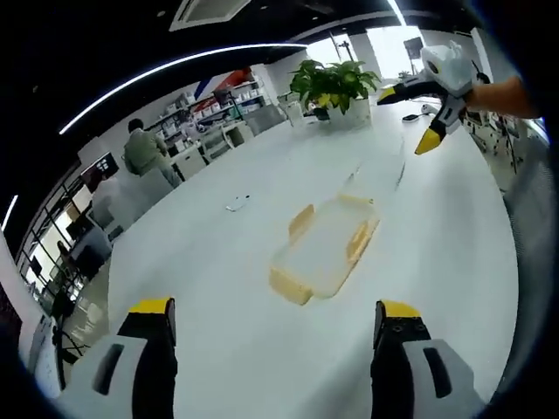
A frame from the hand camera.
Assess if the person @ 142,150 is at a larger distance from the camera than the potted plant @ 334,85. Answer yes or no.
Yes.
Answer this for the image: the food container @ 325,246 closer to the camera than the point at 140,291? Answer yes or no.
Yes.
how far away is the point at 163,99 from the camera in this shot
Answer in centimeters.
398.1 centimeters.
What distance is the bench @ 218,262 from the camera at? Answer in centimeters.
31.1 centimeters.
